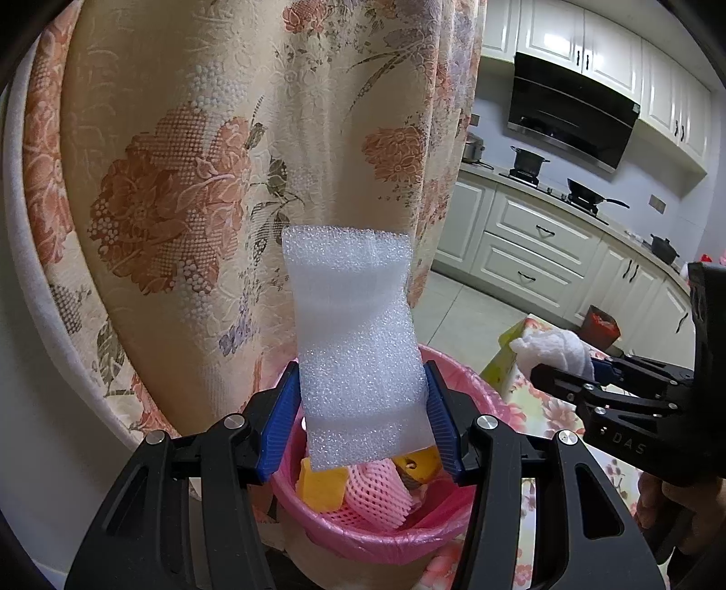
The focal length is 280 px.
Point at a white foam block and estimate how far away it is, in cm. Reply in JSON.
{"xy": [364, 390], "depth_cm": 10.5}
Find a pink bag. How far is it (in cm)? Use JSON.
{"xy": [432, 531], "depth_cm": 15.2}
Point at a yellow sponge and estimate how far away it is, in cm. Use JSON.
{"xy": [321, 490], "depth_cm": 25.6}
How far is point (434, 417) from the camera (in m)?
0.096
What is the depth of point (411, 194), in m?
0.298
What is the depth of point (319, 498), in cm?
25.2
